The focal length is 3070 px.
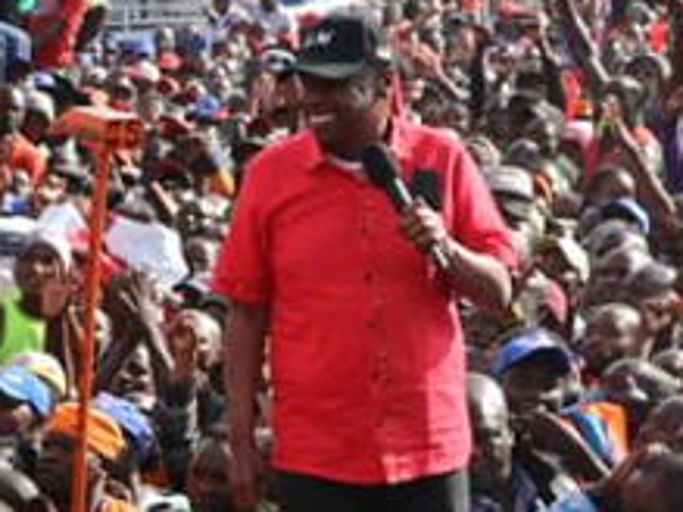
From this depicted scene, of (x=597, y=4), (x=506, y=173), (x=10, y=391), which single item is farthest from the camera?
(x=597, y=4)

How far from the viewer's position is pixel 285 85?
11.1 meters

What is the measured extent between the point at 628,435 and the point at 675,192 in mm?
4789

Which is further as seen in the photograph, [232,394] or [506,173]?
[506,173]

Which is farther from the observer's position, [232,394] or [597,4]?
[597,4]

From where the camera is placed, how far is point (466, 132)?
1458cm

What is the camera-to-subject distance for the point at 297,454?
5624 mm

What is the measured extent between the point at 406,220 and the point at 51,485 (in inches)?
77.9

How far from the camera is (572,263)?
9932mm

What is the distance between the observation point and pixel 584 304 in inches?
378

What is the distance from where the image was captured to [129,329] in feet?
27.1

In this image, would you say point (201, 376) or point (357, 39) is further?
point (201, 376)

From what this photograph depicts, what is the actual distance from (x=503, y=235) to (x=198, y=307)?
3764 mm

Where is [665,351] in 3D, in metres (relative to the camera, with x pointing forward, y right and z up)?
(8.62, 0.89, -0.26)

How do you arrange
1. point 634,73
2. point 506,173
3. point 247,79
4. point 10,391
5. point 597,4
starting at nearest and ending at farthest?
point 10,391 < point 506,173 < point 634,73 < point 247,79 < point 597,4

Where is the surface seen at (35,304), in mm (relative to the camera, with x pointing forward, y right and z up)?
(9183, -916, -146)

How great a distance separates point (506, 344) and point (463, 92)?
10314mm

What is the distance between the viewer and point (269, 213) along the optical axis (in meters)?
5.66

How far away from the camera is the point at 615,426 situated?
7.51 metres

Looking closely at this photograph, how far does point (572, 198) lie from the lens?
12.1 m

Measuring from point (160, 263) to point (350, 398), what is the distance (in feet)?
15.0

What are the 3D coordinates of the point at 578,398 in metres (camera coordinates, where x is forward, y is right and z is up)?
(7.69, 0.58, -0.35)

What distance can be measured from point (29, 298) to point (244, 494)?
348cm
